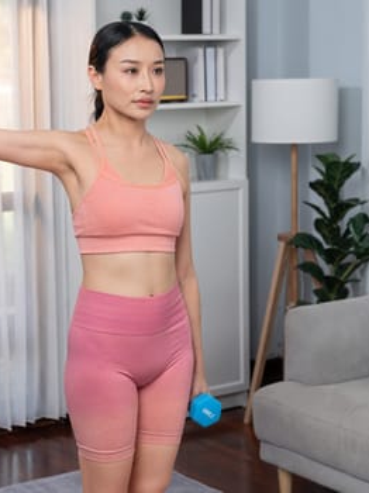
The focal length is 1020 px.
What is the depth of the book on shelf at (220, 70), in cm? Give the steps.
Opposite edges: (220, 46), (221, 101)
Actual size ≈ 25.9 cm
Size in the image = √((221 − 220)² + (101 − 46)²) = 55 px
Depth = focal length × actual size / size in the image = 1020 × 25.9 / 55 = 480.3 cm
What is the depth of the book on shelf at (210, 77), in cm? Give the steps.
Opposite edges: (210, 46), (210, 101)
Actual size ≈ 25.8 cm
Size in the image = 101 − 46 = 55 px
Depth = focal length × actual size / size in the image = 1020 × 25.8 / 55 = 478.5 cm
